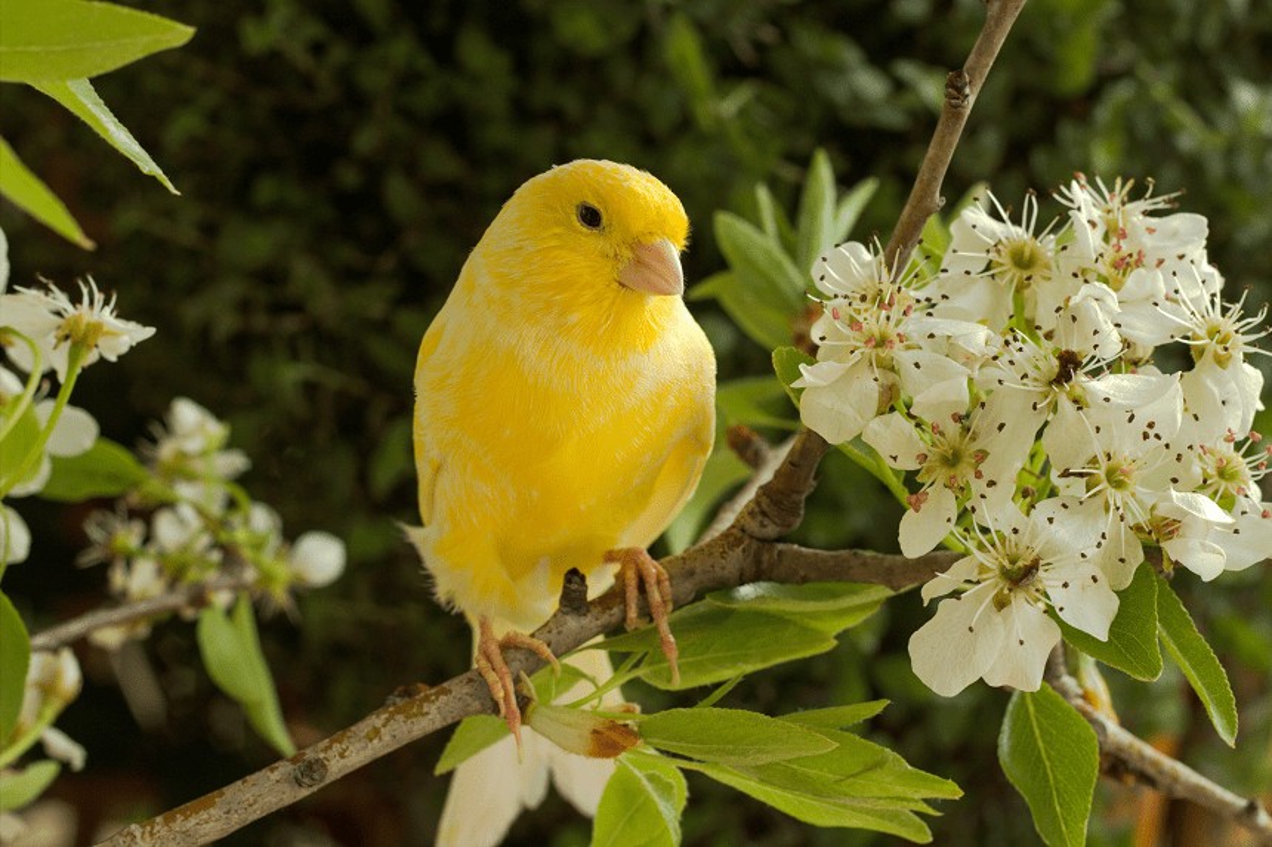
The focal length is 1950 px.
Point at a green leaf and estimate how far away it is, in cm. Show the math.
Location: (744, 636)
Opposite edges: (602, 648), (877, 606)
Span in pixels = sqrt((877 - 602)^2 + (648 - 606)^2) = 278 px
Real span: about 5.2 cm
Depth = focal length * real span / span in pixels = 1950 * 5.2 / 278 = 36.5 cm
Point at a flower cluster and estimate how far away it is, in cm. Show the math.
Location: (200, 528)
Opposite edges: (90, 516), (342, 543)
Span in pixels = sqrt((342 - 90)^2 + (543 - 516)^2) = 253 px
Real span: about 6.6 cm
Depth = focal length * real span / span in pixels = 1950 * 6.6 / 253 = 50.9 cm
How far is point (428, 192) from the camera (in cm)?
64.6
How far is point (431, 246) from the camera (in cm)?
63.8
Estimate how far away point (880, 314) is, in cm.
33.3
